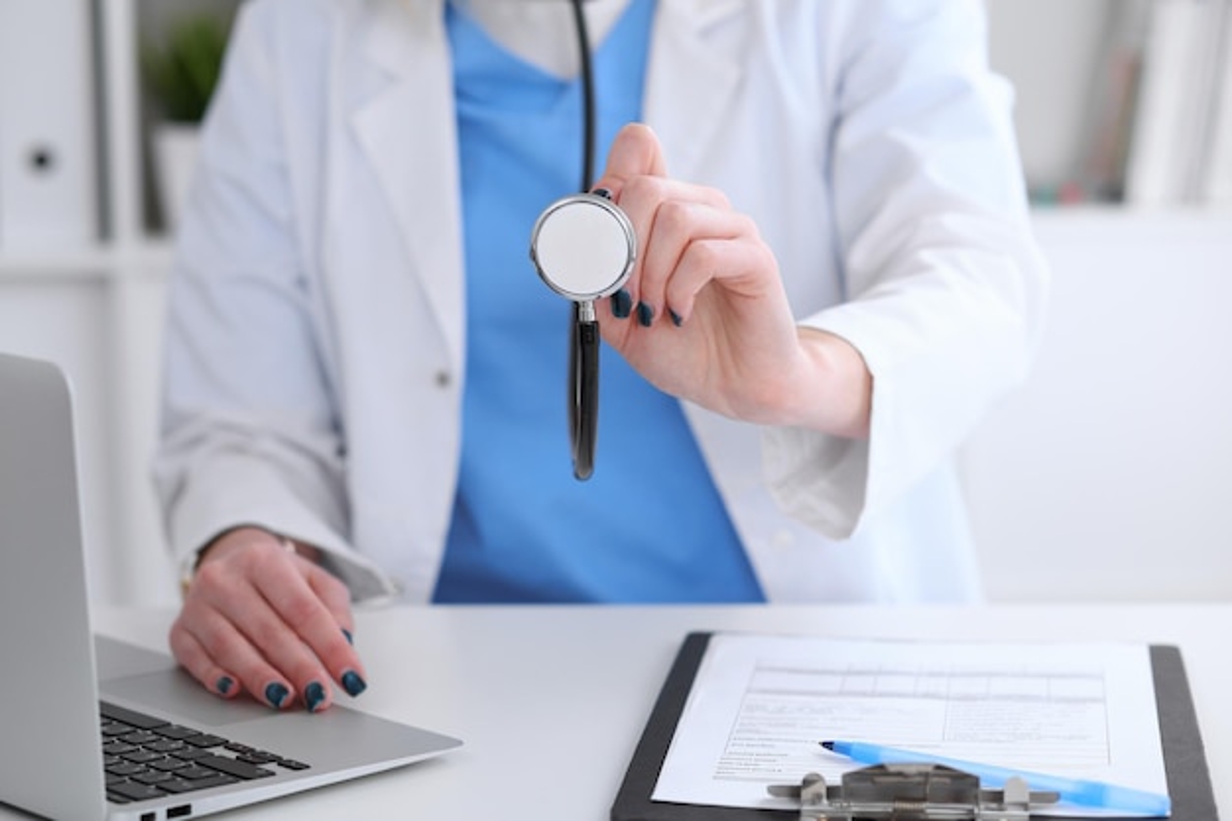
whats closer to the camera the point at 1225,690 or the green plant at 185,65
The point at 1225,690.
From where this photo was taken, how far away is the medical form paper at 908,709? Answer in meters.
1.220 meters.
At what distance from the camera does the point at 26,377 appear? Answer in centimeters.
106.4 centimeters.
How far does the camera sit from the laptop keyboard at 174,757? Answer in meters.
1.166 meters.
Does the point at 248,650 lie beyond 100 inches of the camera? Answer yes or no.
No.
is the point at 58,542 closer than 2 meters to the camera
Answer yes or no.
Yes.
